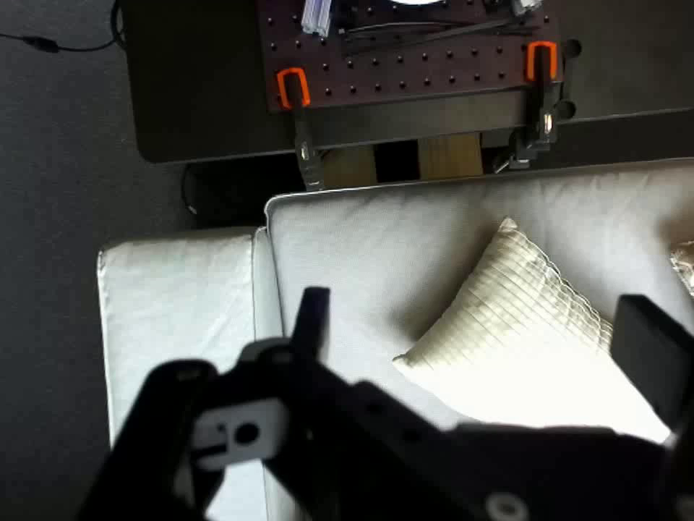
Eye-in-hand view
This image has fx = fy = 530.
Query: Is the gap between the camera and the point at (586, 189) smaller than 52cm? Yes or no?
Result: No.
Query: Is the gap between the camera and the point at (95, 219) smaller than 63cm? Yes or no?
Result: No.
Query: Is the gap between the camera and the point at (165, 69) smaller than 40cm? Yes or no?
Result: No.
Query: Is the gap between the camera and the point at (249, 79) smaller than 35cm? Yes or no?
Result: No.
